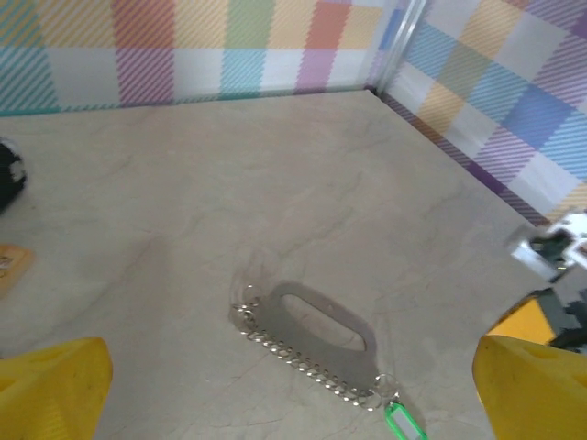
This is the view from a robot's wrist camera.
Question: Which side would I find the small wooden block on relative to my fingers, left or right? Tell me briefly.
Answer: From what I can see, left.

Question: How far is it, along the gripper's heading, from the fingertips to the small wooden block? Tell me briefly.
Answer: 21.7 cm or so.

